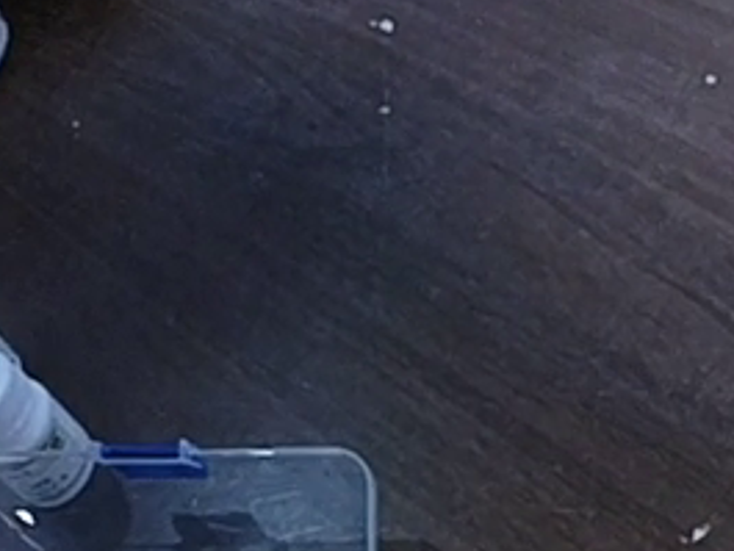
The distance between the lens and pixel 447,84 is 14 in.
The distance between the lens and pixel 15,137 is 16 in.
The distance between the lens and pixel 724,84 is 13 in.
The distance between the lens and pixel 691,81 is 13 in.
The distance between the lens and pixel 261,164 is 14 in.
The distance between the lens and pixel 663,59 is 13 in.
